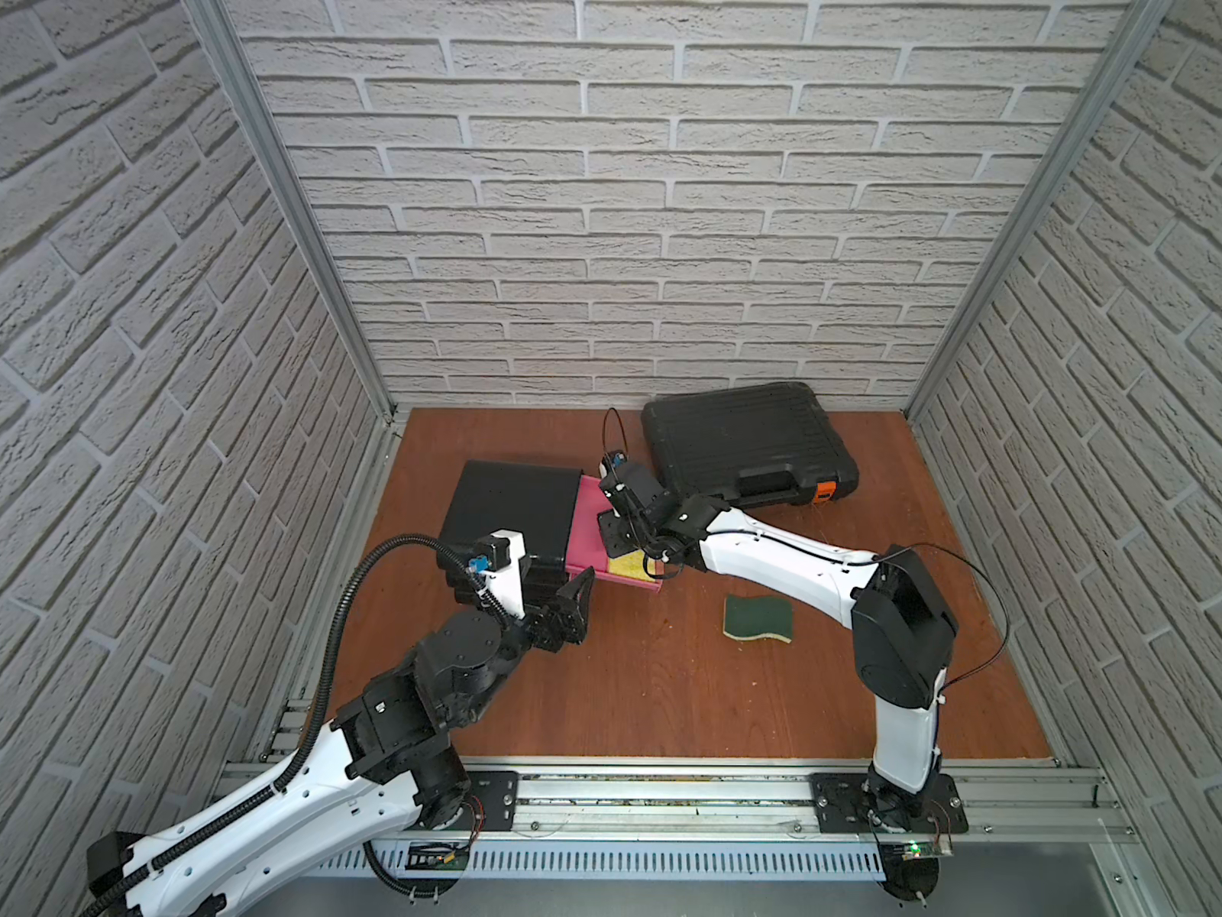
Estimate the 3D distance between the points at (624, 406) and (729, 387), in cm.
24.1
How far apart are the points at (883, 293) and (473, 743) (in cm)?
105.8
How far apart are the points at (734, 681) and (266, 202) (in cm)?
103.8
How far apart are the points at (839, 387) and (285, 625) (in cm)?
117.5
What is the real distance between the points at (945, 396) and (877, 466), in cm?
21.3
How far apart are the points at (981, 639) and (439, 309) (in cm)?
112.9
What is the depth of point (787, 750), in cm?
80.4
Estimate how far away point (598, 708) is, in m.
0.839
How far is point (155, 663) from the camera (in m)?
0.656
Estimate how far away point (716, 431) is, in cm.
109.6
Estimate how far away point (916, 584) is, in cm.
50.8
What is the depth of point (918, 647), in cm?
51.1
